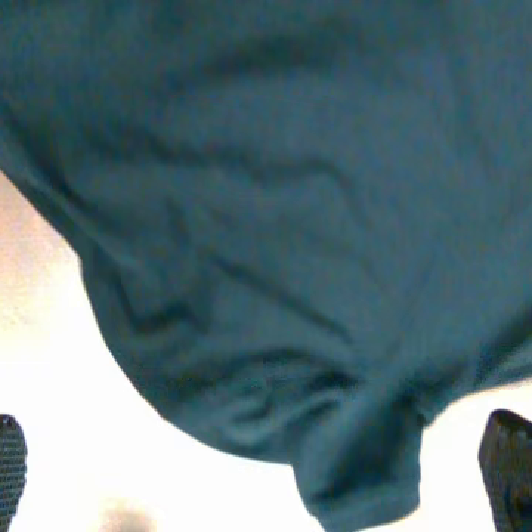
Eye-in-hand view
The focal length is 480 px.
How much approach distance remains between the fingertips and the garment seen at (373, 192)? A rough figure will do.

Roughly 204 mm ahead of the tips.

Which direction and how far sideways to align the fingertips with the garment seen at (373, 192)? A rough figure will do.

Maybe 77 mm right.

